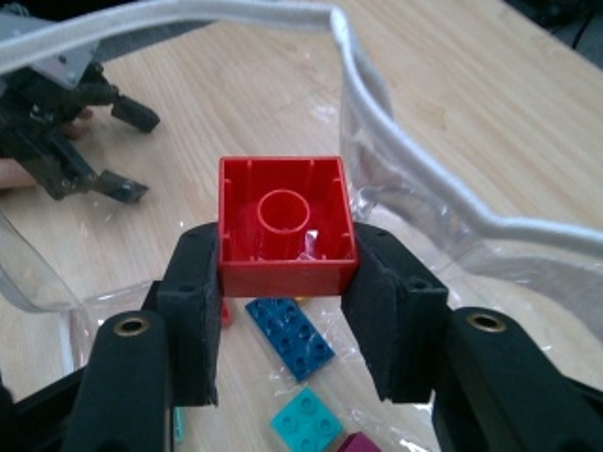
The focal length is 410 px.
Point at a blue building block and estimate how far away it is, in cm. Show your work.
Pixel: (302, 349)
Endpoints: (272, 344), (307, 318)
Size in the image = sqrt((307 - 272)**2 + (344 - 318)**2) = 44 px
Physical size ~ 3.0 cm
Depth = focal length * physical size / size in the image = 410 * 3.0 / 44 = 28.0 cm
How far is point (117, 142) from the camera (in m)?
0.387
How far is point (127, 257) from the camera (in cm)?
32.7
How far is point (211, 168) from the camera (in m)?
0.367
